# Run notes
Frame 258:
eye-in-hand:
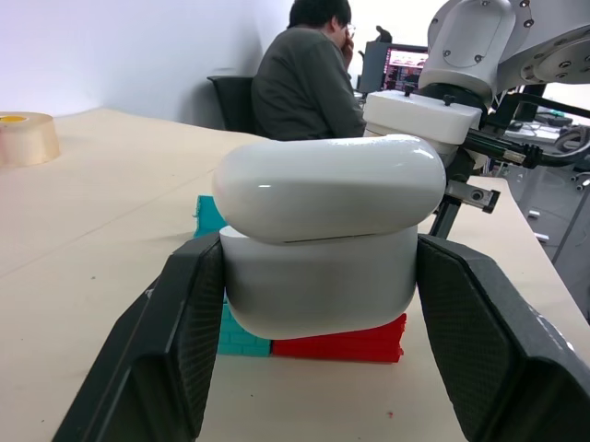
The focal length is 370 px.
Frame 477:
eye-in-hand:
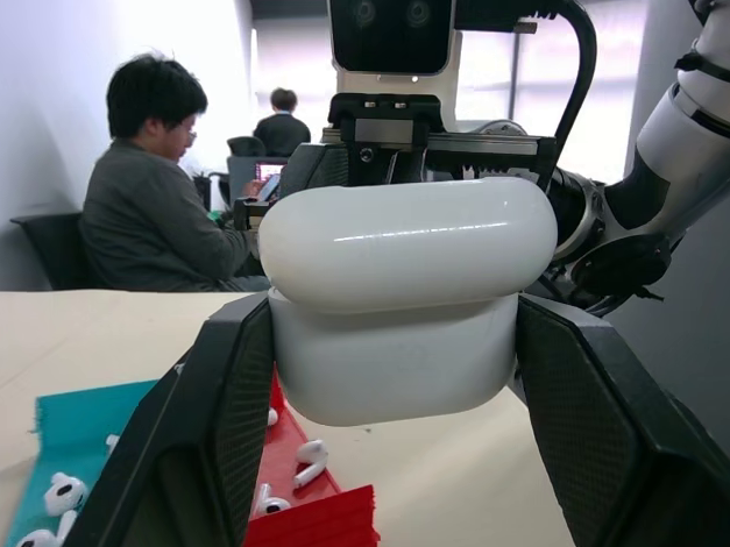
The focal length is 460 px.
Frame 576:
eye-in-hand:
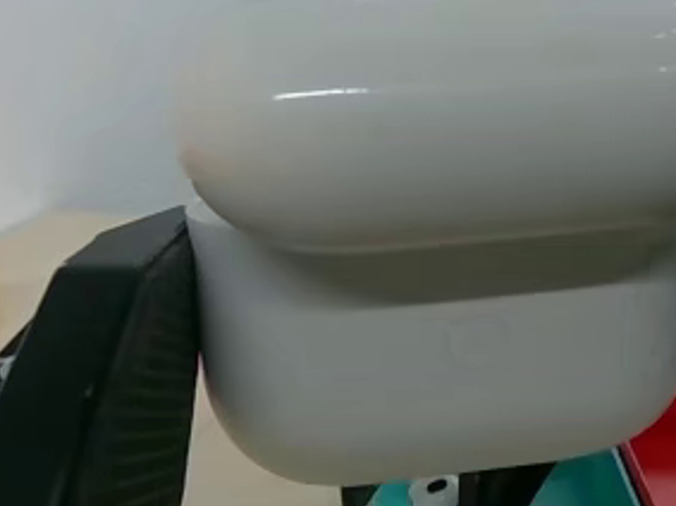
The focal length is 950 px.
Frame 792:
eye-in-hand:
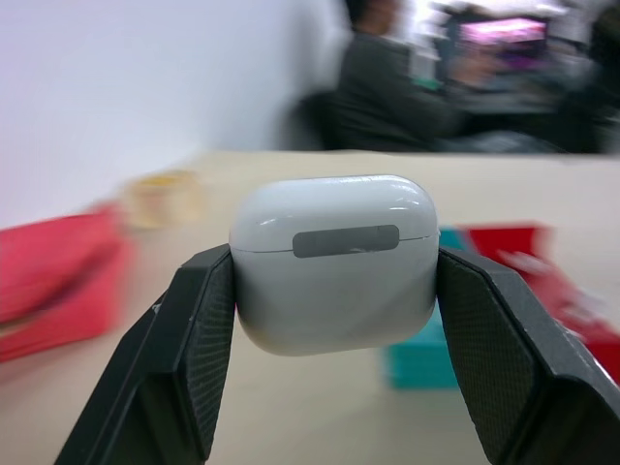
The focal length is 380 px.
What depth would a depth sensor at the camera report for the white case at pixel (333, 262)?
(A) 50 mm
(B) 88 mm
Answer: (B)
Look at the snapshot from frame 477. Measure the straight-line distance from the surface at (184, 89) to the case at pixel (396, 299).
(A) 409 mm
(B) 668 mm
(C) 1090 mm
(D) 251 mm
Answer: (C)
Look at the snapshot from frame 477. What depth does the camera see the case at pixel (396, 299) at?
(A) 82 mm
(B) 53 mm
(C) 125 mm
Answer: (A)
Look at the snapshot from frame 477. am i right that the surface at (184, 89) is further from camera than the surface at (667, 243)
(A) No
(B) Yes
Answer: (B)
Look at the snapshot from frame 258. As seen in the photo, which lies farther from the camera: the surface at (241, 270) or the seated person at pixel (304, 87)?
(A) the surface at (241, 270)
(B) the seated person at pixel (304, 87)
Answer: (B)
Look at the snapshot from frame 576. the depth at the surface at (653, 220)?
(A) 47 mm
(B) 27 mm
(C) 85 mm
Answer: (C)
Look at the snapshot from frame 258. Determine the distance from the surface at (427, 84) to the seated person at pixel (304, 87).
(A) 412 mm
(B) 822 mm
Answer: (B)
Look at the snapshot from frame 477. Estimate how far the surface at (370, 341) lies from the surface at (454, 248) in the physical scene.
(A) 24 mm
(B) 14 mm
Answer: (A)
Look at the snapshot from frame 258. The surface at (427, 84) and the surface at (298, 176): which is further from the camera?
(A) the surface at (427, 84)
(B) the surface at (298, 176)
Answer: (A)
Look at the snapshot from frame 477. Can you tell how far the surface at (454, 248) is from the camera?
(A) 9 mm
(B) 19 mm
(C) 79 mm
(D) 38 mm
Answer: (C)
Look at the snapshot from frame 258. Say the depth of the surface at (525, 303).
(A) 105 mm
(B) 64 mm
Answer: (B)
